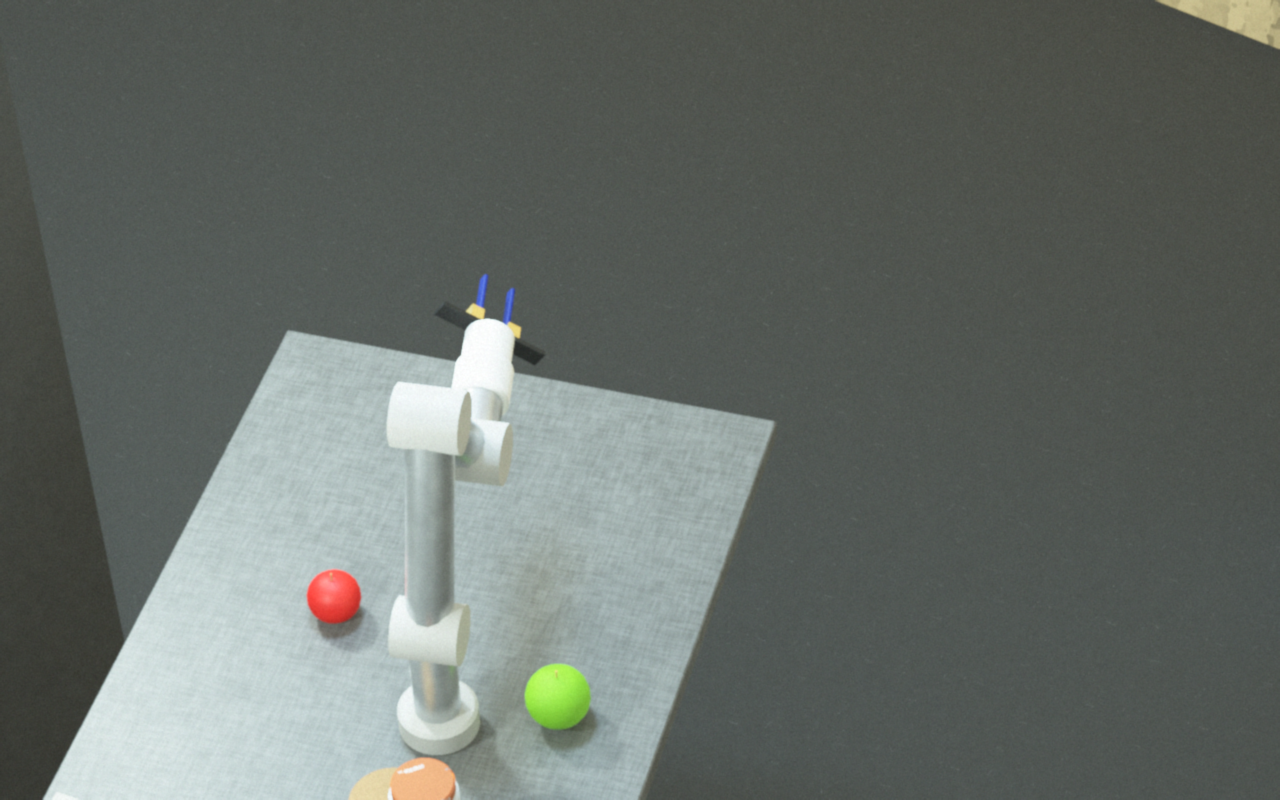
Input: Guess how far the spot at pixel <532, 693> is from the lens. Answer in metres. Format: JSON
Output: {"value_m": 3.67}
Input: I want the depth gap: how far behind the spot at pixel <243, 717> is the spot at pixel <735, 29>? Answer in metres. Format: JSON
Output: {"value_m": 2.08}
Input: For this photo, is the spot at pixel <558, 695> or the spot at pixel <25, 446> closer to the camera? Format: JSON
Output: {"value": "spot at pixel <558, 695>"}
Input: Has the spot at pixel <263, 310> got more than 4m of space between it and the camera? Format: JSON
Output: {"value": true}
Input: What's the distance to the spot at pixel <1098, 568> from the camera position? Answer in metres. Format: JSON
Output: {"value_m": 4.88}
